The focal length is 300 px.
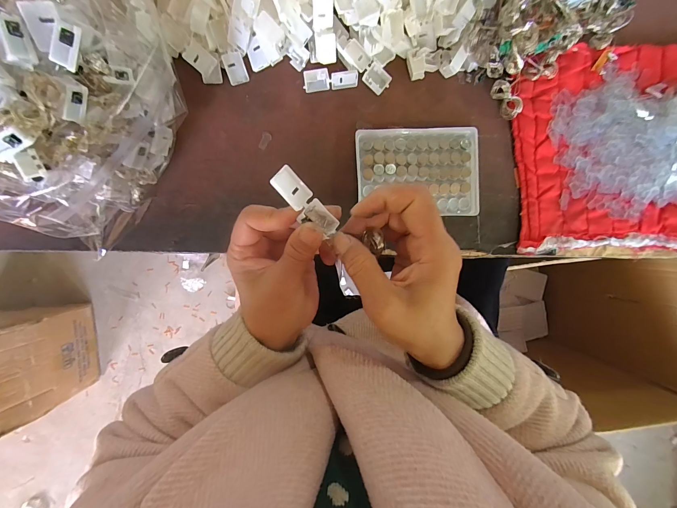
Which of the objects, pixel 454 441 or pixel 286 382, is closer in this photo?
pixel 454 441

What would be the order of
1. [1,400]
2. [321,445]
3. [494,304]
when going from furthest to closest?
1. [1,400]
2. [494,304]
3. [321,445]

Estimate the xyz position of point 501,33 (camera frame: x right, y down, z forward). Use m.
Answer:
(0.155, -0.209, 0.287)

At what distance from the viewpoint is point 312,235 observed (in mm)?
202

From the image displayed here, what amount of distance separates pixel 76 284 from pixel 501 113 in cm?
138.3

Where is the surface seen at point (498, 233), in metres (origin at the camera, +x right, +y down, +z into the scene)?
(0.177, -0.022, 0.334)

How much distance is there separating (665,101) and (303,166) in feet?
1.271

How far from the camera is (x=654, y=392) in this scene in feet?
2.214

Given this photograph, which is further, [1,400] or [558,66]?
[1,400]

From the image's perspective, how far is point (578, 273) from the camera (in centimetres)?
86.1

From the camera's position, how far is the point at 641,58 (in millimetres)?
323

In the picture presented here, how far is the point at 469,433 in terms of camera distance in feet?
0.640

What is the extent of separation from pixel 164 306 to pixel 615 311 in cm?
133.8

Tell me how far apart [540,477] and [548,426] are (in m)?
0.097

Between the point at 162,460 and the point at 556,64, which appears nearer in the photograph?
the point at 162,460

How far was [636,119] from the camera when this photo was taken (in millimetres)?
315

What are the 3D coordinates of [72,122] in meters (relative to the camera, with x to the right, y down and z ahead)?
(-0.191, -0.094, 0.216)

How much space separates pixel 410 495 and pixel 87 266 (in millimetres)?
1248

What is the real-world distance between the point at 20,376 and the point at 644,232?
4.274ft

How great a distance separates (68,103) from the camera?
212 millimetres

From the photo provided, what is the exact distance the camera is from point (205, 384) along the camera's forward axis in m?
0.262

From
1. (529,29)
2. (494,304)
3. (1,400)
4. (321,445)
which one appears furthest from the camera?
(1,400)

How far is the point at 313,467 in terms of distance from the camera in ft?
0.620
